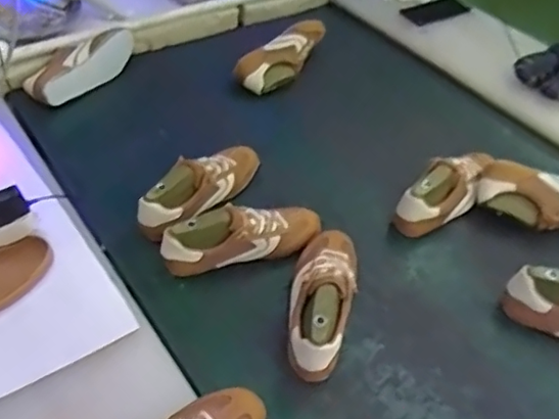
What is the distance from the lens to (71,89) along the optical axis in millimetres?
1158

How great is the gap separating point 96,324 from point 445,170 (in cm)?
58.5

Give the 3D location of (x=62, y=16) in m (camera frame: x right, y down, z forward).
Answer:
(-0.483, -0.427, 1.288)

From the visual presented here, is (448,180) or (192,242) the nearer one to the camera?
(192,242)

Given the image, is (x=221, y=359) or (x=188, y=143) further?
(x=188, y=143)

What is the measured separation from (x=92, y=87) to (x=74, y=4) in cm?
23.7

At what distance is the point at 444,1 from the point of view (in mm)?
1510

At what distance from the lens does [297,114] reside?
1.222 metres

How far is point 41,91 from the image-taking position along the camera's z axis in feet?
3.678

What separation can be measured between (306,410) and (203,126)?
2.045 feet

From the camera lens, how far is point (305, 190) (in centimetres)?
103.4

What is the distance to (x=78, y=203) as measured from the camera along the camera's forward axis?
90.8 centimetres

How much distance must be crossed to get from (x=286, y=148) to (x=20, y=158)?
1.749 ft

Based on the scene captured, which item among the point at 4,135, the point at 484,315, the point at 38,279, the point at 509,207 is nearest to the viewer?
the point at 38,279

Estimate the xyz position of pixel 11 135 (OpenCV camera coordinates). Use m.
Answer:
(-0.540, -0.149, 1.151)

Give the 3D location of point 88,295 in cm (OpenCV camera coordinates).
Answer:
(-25.3, 11.4, 75.6)

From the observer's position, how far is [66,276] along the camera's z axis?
77.9 centimetres

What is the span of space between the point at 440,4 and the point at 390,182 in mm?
670

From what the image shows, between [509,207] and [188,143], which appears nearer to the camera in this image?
[509,207]

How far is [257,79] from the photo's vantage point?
1.210 metres

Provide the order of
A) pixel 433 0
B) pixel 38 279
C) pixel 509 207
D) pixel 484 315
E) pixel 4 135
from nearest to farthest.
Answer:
pixel 38 279 < pixel 484 315 < pixel 509 207 < pixel 4 135 < pixel 433 0

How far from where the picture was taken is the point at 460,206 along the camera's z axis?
102.7 centimetres

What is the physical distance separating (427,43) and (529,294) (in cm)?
74.9
